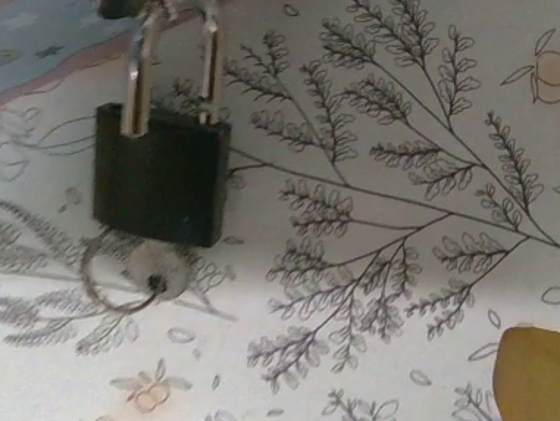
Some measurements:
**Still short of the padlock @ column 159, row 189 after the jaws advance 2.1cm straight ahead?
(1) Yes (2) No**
(1)

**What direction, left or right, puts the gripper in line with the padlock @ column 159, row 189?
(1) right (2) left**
(2)

